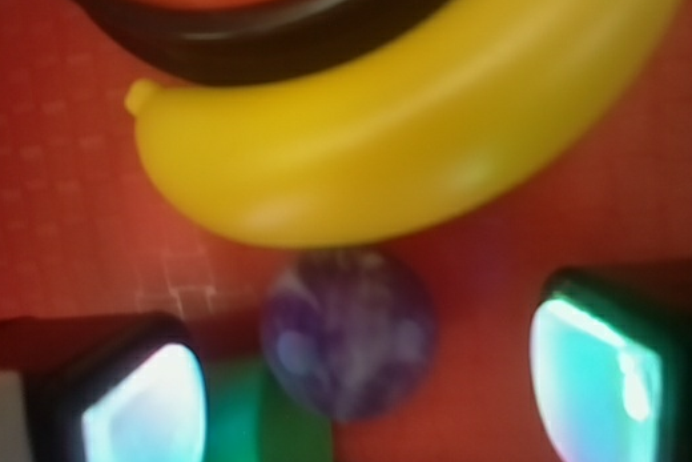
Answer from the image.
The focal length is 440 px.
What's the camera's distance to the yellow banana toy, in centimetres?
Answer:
5.3 cm.
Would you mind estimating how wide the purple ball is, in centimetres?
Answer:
2.5 cm.
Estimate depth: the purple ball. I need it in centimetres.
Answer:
5.8 cm.
